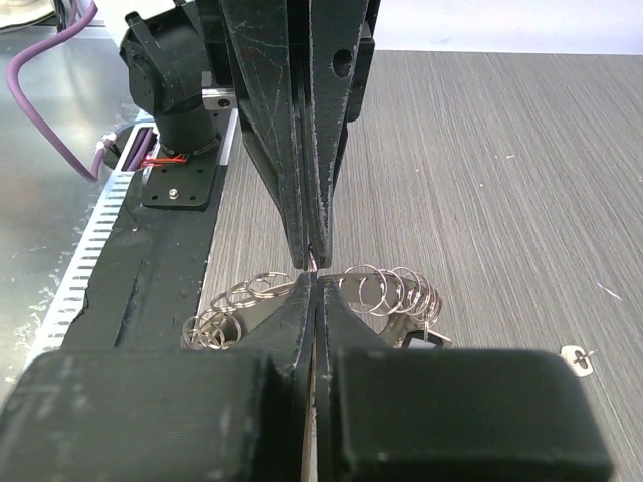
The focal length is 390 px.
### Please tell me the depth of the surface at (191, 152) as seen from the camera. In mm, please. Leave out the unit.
432

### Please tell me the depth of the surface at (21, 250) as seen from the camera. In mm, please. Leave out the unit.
370

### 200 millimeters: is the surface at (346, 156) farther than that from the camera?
yes

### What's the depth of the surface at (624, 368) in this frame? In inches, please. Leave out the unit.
12.3

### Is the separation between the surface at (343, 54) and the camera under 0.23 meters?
yes

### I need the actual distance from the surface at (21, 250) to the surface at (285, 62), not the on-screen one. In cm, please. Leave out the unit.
36.8

